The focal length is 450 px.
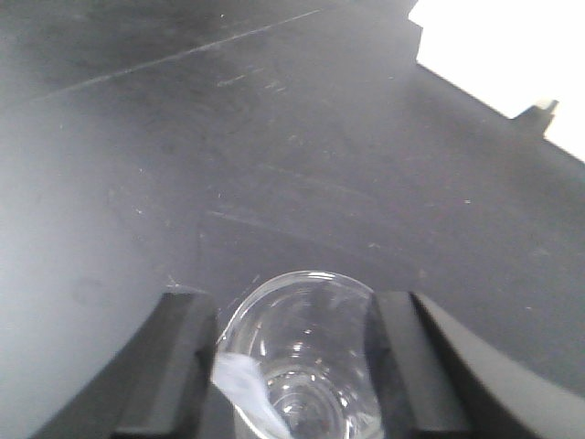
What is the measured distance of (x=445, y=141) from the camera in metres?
0.42

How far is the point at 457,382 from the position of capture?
0.09m

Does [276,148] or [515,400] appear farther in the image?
[276,148]

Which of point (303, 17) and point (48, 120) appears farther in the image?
point (303, 17)

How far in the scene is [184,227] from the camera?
1.064ft

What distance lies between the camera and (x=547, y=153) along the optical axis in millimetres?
422

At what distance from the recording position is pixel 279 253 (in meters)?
0.32

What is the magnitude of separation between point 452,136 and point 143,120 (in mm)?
281

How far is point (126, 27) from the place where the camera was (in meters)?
0.49

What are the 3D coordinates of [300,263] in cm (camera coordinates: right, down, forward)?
(0.5, 4.1, 31.6)

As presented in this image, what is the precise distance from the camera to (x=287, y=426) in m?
0.22

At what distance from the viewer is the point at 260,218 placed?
0.34 m

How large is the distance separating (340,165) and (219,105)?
0.13 meters

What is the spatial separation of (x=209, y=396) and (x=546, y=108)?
39.9 cm

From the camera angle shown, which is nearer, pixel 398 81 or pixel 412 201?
pixel 412 201

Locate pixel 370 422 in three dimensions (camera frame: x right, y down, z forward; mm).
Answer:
(34, 95, 200)

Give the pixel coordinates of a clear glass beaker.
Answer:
(306,367)

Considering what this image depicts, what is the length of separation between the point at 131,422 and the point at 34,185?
1.052 ft
